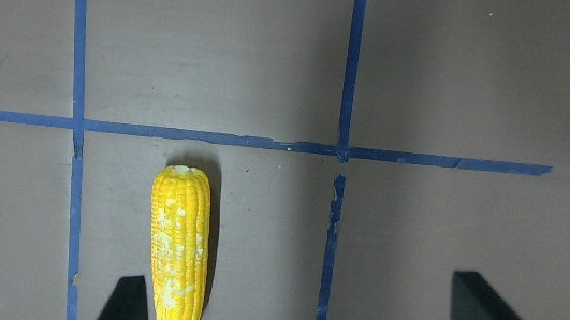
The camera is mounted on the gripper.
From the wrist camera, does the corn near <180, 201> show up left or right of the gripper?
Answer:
Left
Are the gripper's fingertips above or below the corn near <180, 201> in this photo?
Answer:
Below
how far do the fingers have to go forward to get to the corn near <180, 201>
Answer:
~0.242 m
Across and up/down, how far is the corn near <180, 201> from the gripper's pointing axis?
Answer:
Left 0.076 m and down 0.047 m
